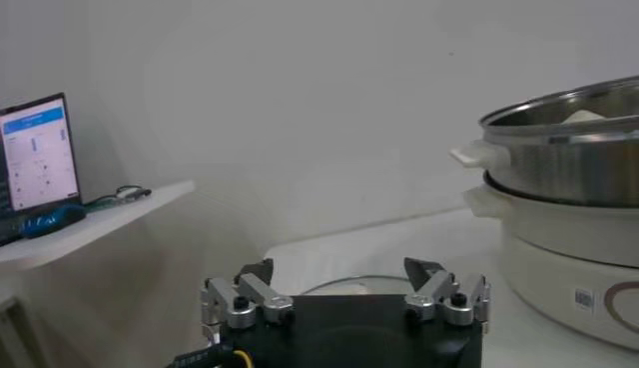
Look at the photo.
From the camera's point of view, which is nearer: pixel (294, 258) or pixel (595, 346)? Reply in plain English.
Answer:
It looks like pixel (595, 346) is nearer.
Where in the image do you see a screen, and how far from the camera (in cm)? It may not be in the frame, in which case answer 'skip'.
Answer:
(39, 155), 73.0 centimeters
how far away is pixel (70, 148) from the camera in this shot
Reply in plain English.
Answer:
It's 71.7 centimeters away.
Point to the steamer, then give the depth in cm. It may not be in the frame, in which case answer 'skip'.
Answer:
(559, 161), 28.2 centimeters
